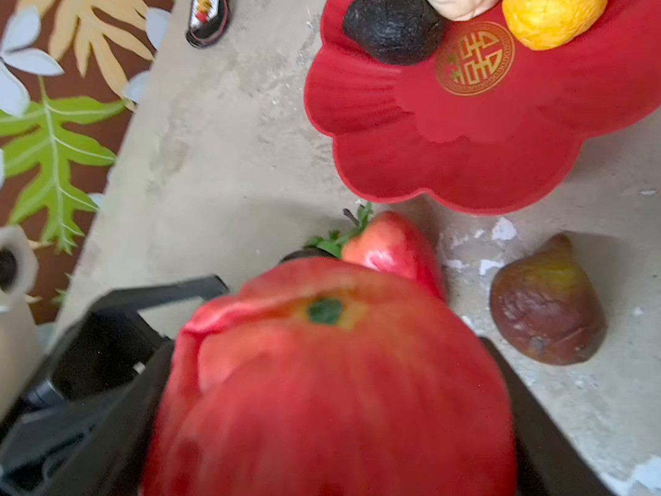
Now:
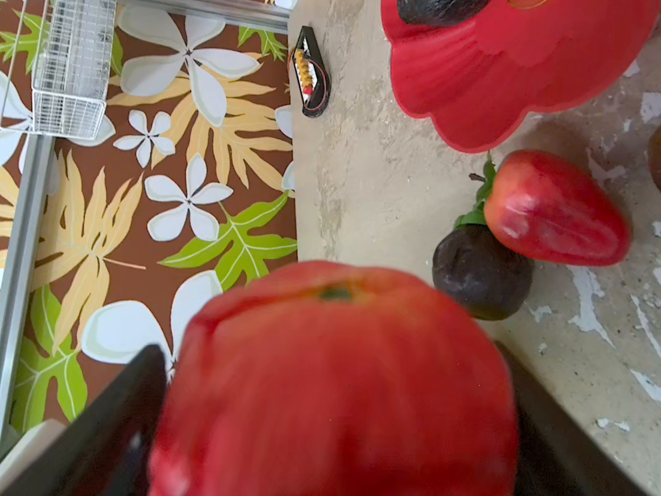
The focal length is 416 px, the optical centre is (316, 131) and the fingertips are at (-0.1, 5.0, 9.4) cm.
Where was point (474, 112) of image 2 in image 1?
[371, 155]
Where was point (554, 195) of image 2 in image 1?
[411, 268]
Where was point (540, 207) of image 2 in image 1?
[398, 273]
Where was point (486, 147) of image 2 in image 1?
[374, 199]
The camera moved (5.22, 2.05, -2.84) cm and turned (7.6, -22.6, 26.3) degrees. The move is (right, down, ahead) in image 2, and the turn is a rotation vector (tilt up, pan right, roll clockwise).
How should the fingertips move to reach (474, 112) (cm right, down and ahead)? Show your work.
In image 1: (371, 155)
Lens distortion: small
With the camera's turn undone = (371, 155) rotated by (-7.6, 22.6, -26.3) degrees = (573, 144)
Disparity in x = 573 − 474 = 99 px
Pixels from centre = 573 − 316 = 257 px
Depth = (focal length × move right − pixels from centre × move ahead) ÷ disparity = (416 × 5.22 − 257 × (-2.84)) ÷ 99 = (2171.52 − (-729.88)) ÷ 99 = 2901.4 ÷ 99 = 29.3 cm
Right of the camera = (x − centre x) × depth ÷ focal length = (474 − 316) × 29.3 ÷ 416 = 11.1 cm
Down from the camera = (y − centre y) × depth ÷ focal length = (112 − 131) × 29.3 ÷ 416 = -1.3 cm
Offset = (right, down, depth) − fingertips = (11.1, -1.3, 29.3) − (-0.1, 5.0, 9.4) = (11.2, -6.3, 19.9) cm
Between the fingers? no
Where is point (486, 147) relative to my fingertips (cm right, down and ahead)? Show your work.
In image 1: (374, 199)
Lens distortion: small
With the camera's turn undone = (374, 199) rotated by (-7.6, 22.6, -26.3) degrees = (605, 190)
Disparity in x = 605 − 486 = 119 px
Pixels from centre = 605 − 316 = 289 px
Depth = (focal length × move right − pixels from centre × move ahead) ÷ disparity = (416 × 5.22 − 289 × (-2.84)) ÷ 119 = (2171.52 − (-820.76)) ÷ 119 = 2992.28 ÷ 119 = 25.1 cm
Right of the camera = (x − centre x) × depth ÷ focal length = (486 − 316) × 25.1 ÷ 416 = 10.3 cm
Down from the camera = (y − centre y) × depth ÷ focal length = (147 − 131) × 25.1 ÷ 416 = 1.0 cm
Offset = (right, down, depth) − fingertips = (10.3, 1.0, 25.1) − (-0.1, 5.0, 9.4) = (10.4, -4.0, 15.7) cm
Between the fingers? no
